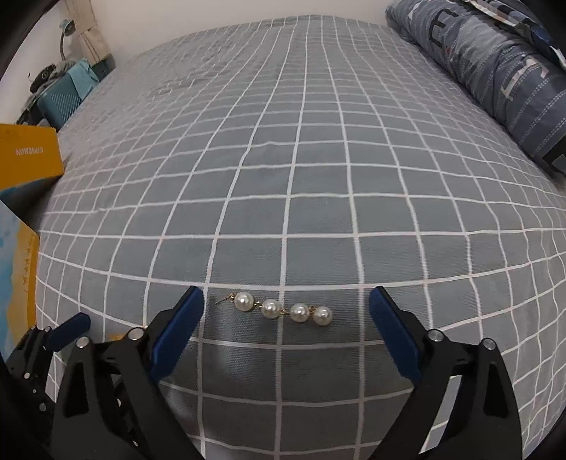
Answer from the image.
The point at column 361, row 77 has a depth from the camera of 12.9 in.
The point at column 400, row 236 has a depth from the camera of 5.7 in.
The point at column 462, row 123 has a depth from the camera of 9.5 in.
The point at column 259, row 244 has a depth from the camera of 5.8 in.
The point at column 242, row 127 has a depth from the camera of 9.2 in.
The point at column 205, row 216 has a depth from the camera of 6.5 in.
